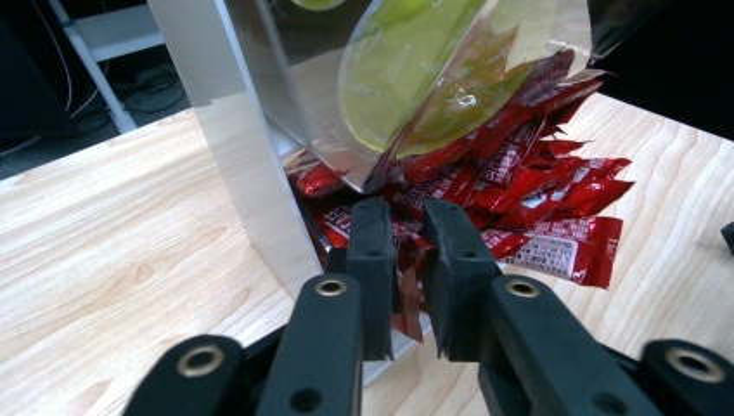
**Question:** Nearer to camera: the surface at <134, 366>, or the red packet at pixel <407, 293>?
**Answer:** the red packet at pixel <407, 293>

**Question:** Give the range difference of the surface at <733, 222> relative to the surface at <322, 243>. In centimetres, please.
**Answer:** 9.9 cm

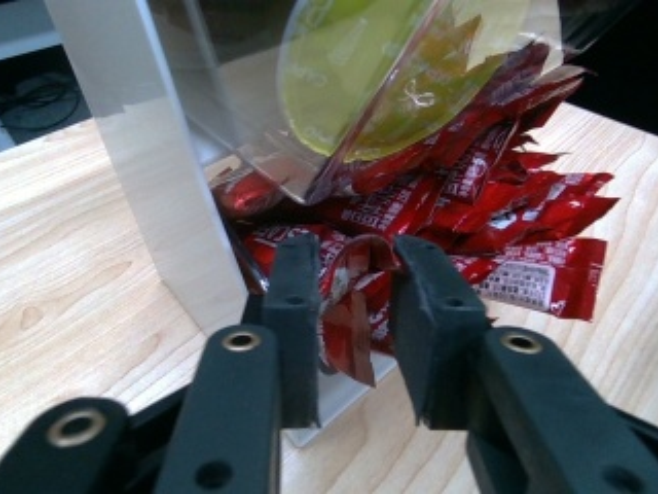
**Question:** Nearer to camera: the surface at <247, 334>, or the surface at <342, 320>?
**Answer:** the surface at <247, 334>

**Question:** Give the range difference of the surface at <134, 379> relative to the surface at <151, 122>. In centimetres, please.
**Answer:** 8.7 cm

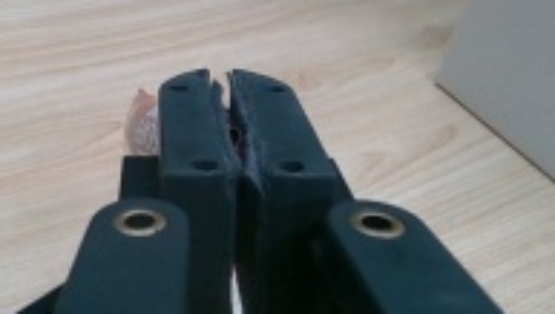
**Question:** Nearer to camera: the surface at <464, 260>, or the surface at <133, 30>?
**Answer:** the surface at <464, 260>

